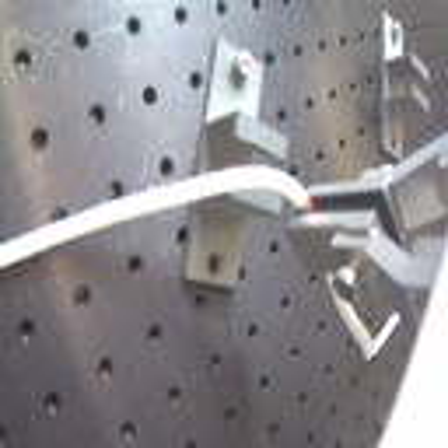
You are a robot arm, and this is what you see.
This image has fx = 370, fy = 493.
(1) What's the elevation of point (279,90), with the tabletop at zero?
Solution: around 0.0cm
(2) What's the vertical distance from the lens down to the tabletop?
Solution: around 14.2cm
